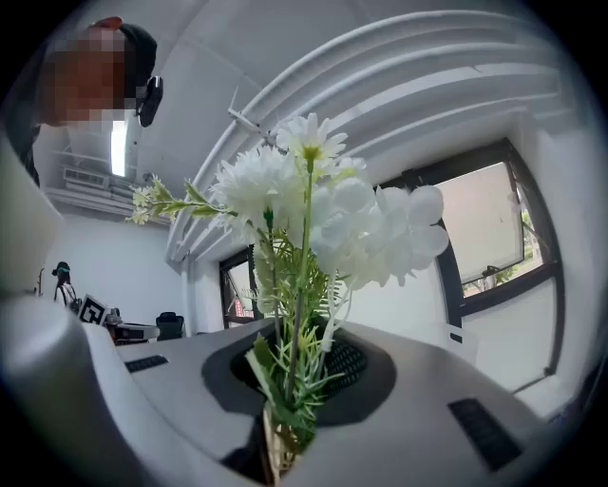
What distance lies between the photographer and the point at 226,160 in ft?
2.403

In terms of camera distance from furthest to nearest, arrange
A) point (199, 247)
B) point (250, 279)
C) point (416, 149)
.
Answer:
1. point (199, 247)
2. point (250, 279)
3. point (416, 149)

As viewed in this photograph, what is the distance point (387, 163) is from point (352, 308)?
37.42 inches

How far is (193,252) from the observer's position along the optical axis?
2046 millimetres

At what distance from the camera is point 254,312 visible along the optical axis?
1.436 metres

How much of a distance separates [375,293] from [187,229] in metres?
2.083

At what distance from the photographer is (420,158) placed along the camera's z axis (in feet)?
2.049

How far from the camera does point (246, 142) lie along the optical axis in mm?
668

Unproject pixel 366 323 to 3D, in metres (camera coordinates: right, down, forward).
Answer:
(0.422, 0.552, 0.856)

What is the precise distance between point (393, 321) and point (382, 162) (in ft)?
3.119

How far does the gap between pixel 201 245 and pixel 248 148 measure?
171.8 cm

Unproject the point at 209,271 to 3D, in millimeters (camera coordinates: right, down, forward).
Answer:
(-1445, 441, 1939)

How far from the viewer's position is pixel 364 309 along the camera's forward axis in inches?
34.75

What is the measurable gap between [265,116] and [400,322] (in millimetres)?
1385

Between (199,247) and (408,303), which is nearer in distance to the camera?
(408,303)

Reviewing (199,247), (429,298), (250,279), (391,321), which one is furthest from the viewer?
(199,247)

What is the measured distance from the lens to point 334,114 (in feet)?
1.843

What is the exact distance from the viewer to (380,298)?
2.736 feet

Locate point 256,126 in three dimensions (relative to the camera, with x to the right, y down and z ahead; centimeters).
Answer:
(-23.2, -57.0, 57.5)

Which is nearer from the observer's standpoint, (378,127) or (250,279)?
(378,127)

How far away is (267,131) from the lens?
0.635 m

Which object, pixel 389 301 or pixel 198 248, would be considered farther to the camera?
pixel 198 248

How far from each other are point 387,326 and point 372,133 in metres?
1.190
